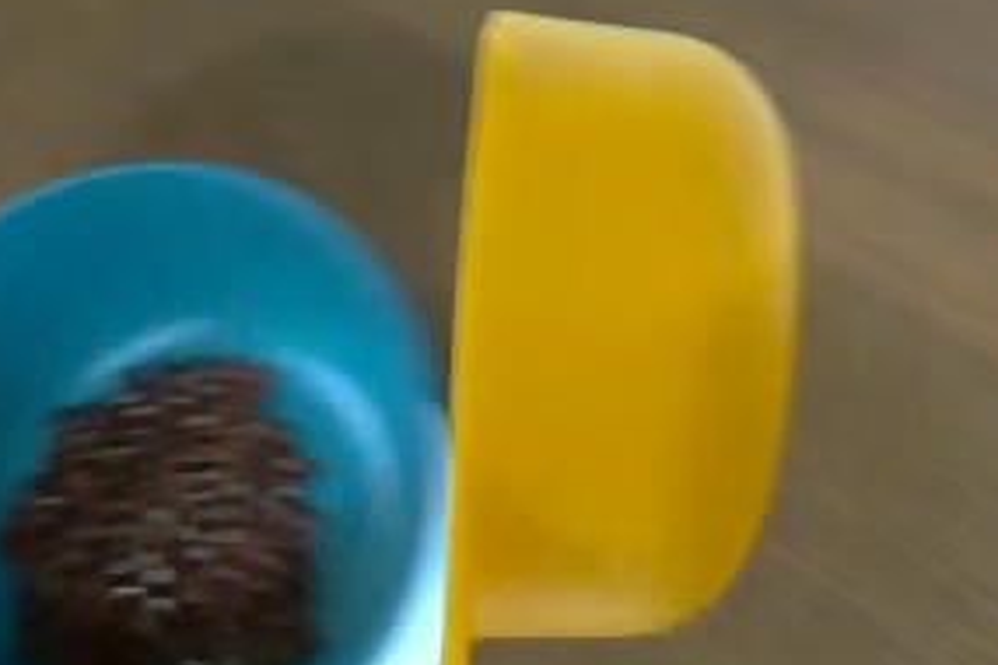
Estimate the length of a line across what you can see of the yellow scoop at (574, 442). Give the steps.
True size ≈ 3.1 cm
Edge pixels: (452, 435), (774, 455)
Size in pixels = √((774 − 452)² + (455 − 435)²) = 323 px
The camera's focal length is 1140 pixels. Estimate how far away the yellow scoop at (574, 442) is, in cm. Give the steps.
Distance from the camera = focal length × true size / size in pixels = 1140 × 3.1 / 323 = 10.9 cm
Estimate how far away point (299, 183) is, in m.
0.416
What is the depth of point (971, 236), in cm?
37.2
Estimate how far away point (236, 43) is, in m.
0.437
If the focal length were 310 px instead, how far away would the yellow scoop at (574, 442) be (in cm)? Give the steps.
Distance from the camera = focal length × true size / size in pixels = 310 × 3.1 / 323 = 3.0 cm
